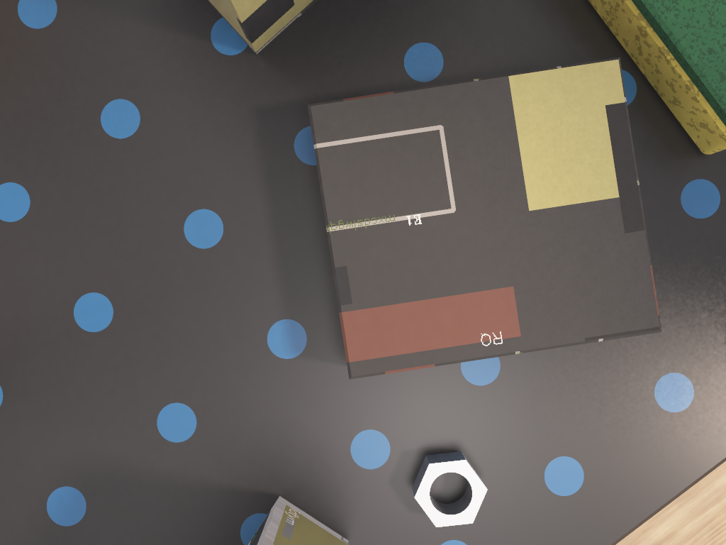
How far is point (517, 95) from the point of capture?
0.192 meters

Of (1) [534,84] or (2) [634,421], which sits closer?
(1) [534,84]

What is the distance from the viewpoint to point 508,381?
0.219 m

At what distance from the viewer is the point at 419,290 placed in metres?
0.192

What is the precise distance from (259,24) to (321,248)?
69 mm

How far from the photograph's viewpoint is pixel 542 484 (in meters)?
0.219

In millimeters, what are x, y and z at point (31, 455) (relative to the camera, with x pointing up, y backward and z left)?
(-58, -219, 105)

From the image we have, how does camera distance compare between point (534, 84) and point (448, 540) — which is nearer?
point (534, 84)

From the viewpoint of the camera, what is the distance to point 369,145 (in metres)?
0.192

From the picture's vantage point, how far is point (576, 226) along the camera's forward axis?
192mm

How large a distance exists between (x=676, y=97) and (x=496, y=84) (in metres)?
0.060

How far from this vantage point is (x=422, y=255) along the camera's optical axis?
19.2 cm

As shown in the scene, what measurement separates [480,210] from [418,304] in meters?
0.031

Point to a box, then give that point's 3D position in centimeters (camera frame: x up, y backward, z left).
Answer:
(484,218), at (1.5, -19.2, -3.4)

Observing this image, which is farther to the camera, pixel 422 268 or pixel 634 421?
pixel 634 421

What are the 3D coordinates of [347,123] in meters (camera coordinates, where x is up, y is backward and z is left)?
(0.041, -0.192, 0.004)

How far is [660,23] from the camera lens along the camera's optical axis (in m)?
0.193

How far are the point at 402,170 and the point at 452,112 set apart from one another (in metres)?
0.021
